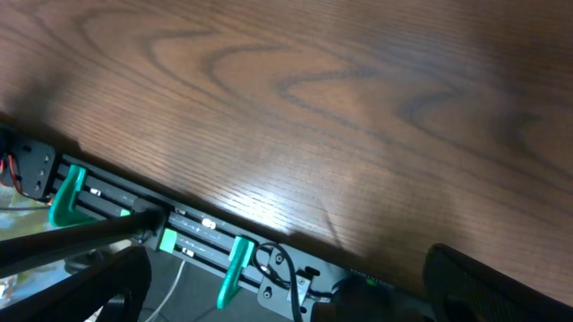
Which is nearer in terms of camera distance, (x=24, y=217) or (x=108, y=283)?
(x=108, y=283)

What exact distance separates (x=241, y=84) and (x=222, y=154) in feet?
0.28

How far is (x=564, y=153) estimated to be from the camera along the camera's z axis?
27.3 cm

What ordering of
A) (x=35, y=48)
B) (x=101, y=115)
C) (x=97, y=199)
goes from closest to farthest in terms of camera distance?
1. (x=97, y=199)
2. (x=101, y=115)
3. (x=35, y=48)

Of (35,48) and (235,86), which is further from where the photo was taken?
(35,48)

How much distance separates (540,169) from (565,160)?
2.2 centimetres

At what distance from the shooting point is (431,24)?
0.993ft

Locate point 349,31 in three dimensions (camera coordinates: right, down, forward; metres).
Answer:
(0.073, -0.142, 0.320)

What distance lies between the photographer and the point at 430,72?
0.30 m

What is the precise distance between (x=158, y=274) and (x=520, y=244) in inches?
15.34

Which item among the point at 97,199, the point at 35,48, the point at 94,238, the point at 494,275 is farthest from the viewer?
the point at 35,48

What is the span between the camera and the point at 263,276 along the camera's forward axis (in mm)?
301

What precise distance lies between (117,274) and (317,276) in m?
0.24

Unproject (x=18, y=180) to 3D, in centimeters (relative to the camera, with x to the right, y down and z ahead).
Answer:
(-33.0, 2.6, 35.7)

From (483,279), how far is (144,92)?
39.3 cm

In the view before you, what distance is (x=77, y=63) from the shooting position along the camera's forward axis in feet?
1.29

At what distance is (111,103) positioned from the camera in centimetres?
37.9

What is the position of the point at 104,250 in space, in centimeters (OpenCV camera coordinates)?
(-19.2, 9.8, 30.8)

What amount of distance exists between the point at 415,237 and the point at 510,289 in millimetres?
251

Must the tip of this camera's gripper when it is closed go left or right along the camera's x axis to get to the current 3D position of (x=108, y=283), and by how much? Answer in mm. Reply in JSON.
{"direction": "left", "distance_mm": 45}

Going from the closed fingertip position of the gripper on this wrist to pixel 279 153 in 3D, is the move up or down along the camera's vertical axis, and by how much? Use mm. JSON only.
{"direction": "up", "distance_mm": 42}

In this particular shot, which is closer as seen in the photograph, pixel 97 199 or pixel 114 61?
pixel 97 199

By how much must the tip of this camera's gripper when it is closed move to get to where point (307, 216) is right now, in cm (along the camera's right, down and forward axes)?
(2.6, 2.7, 22.5)

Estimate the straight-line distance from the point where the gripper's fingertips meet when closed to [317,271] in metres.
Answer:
0.21

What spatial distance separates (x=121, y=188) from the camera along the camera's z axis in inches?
13.81

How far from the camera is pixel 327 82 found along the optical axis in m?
0.32

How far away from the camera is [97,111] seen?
383mm
